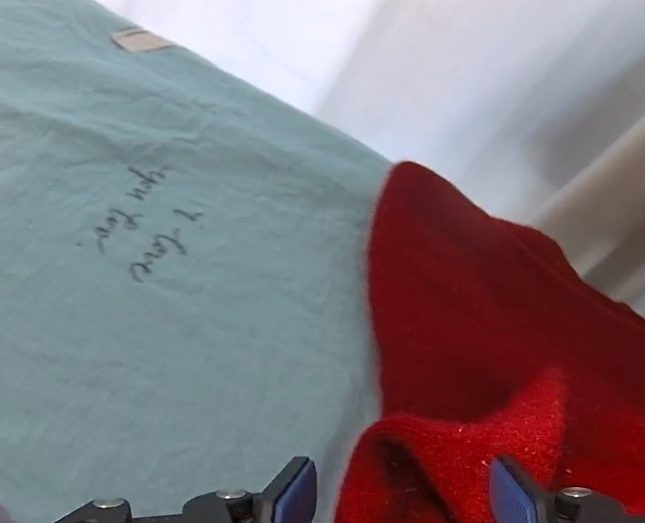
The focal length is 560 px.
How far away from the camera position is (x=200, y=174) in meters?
0.32

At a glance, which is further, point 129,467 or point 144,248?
point 144,248

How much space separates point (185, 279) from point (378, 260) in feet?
0.36

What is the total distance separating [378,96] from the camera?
0.46 metres

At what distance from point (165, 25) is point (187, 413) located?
1.204ft

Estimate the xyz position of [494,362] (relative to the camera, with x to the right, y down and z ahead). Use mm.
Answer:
(95, 55, 291)

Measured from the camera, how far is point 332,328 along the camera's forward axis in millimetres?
282

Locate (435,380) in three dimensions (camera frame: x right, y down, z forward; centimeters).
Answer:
(5.7, 6.0, 27.2)

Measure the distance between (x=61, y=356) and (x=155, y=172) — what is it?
12.6cm

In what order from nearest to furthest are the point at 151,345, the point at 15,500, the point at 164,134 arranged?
the point at 15,500
the point at 151,345
the point at 164,134

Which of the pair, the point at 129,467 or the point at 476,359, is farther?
the point at 476,359

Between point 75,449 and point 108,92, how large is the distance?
0.23m

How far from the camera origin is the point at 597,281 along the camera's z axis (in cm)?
51.6

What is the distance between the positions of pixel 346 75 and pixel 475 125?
11.8 centimetres

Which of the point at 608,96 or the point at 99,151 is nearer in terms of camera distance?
the point at 99,151

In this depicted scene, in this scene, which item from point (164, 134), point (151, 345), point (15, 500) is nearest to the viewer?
point (15, 500)

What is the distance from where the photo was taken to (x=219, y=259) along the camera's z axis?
0.941 ft

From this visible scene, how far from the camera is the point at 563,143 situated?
1.447 feet

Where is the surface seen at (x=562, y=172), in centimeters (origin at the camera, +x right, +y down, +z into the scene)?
(21.0, -8.4, 45.8)

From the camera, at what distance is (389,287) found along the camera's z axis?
12.00 inches

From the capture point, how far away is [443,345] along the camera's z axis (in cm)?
28.8

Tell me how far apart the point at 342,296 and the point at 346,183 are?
89 mm

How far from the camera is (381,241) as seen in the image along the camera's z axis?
322mm
